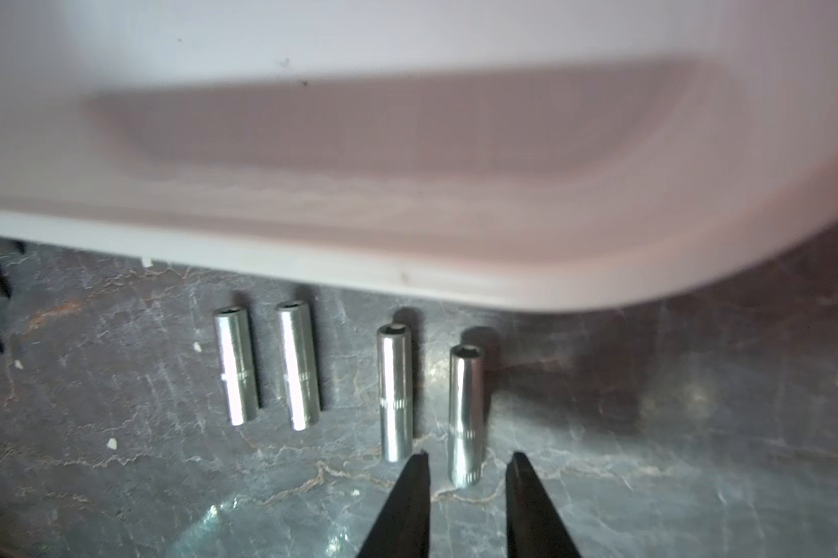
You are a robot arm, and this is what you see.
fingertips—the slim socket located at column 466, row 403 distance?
2.5 centimeters
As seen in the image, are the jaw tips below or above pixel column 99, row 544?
above
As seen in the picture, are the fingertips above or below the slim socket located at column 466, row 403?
below
